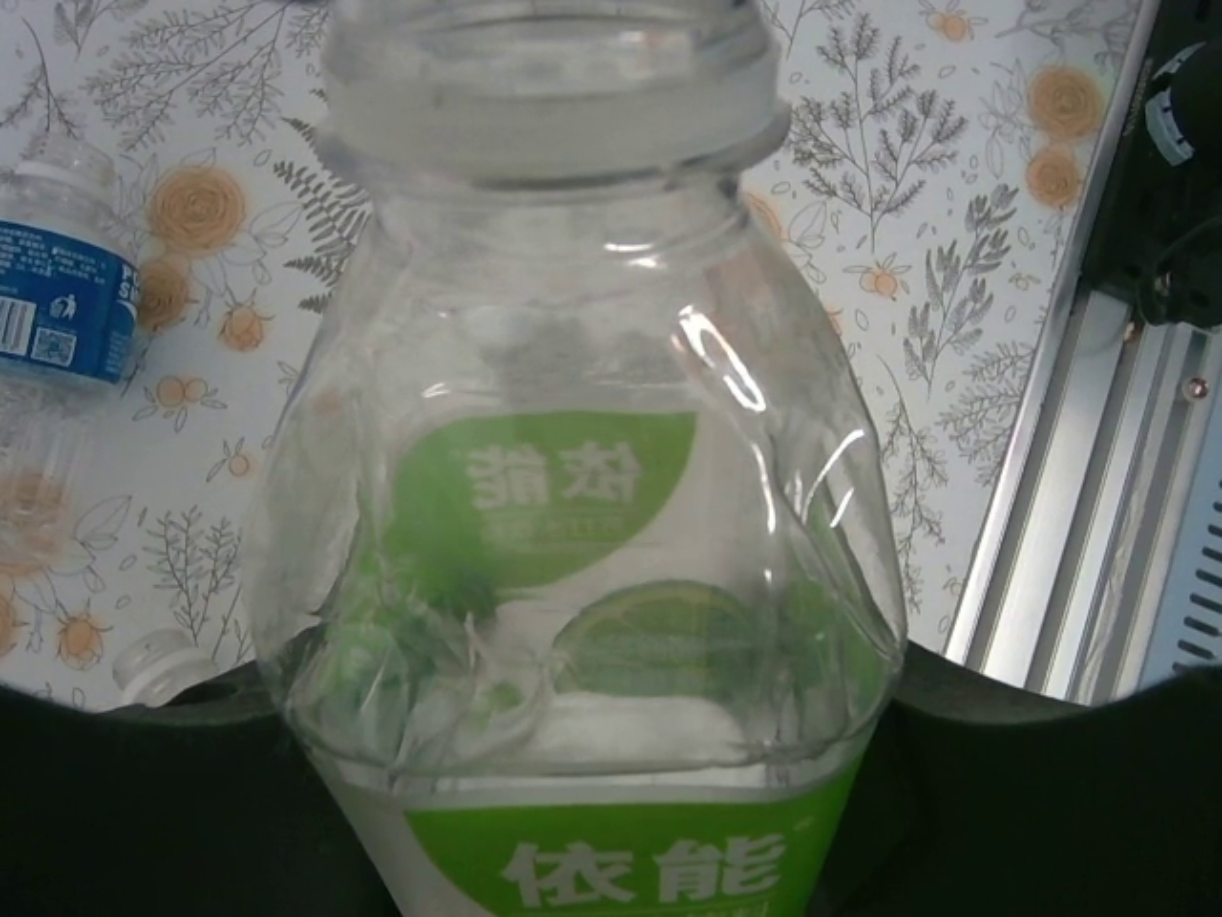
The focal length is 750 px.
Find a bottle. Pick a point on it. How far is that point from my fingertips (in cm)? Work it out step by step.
Where the fingertips would meet: pixel (610, 554), depth ≈ 14.9 cm
Bottle: pixel (65, 268), depth ≈ 26.0 cm
Forward = object depth - fingertip depth = 26.0 - 14.9 = 11.1 cm
Right of the fingertips ≈ -19.0 cm
Down from the fingertips ≈ -8.6 cm
Total distance = sqrt(forward^2 + right^2 + down^2) = sqrt(11.1^2 + (-19.0)^2 + (-8.6)^2) = 23.6 cm
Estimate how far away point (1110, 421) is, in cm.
34.5
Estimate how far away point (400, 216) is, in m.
0.340
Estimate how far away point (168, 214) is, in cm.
31.9
